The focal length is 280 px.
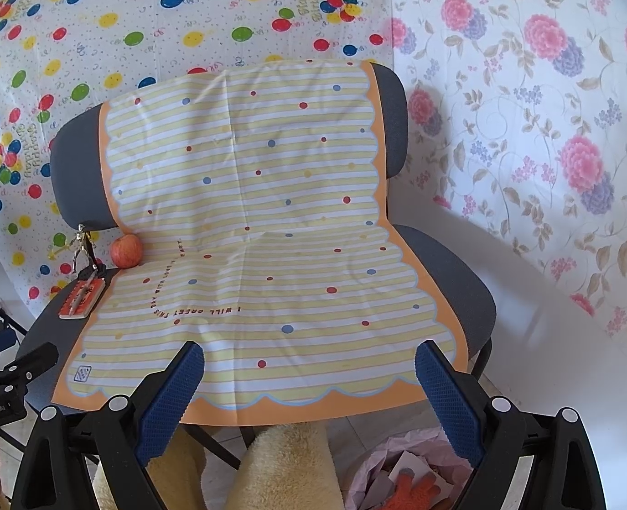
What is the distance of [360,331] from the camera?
34.5 centimetres

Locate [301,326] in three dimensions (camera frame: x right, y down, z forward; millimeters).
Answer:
(-16, 91, 354)

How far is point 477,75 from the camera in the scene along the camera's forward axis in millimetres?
496

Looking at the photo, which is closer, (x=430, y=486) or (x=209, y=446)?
(x=209, y=446)

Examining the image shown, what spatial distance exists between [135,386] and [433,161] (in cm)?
86.4

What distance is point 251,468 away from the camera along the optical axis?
11.69 inches

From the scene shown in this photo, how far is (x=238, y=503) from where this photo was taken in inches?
9.67

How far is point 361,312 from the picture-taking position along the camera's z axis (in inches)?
14.74

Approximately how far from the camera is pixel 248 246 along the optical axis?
52.7cm

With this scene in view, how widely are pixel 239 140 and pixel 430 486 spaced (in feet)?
2.474

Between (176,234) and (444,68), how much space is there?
788mm

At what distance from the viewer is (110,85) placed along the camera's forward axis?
17.69 inches

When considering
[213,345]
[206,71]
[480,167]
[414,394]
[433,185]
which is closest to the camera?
[414,394]

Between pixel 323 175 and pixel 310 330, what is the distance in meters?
0.321

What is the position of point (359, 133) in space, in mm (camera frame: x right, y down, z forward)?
(92, -242, 517)

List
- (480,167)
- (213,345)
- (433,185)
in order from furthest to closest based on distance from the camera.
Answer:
(433,185), (480,167), (213,345)

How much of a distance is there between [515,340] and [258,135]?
0.799 meters

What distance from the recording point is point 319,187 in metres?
0.554

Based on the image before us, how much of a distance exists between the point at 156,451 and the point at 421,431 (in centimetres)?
45.8

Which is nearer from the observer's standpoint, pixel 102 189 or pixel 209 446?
pixel 209 446

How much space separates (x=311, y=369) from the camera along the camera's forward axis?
0.300 m

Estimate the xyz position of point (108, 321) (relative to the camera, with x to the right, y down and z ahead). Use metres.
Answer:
(-0.340, 0.105, 0.366)

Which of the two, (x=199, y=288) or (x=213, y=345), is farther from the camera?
(x=199, y=288)
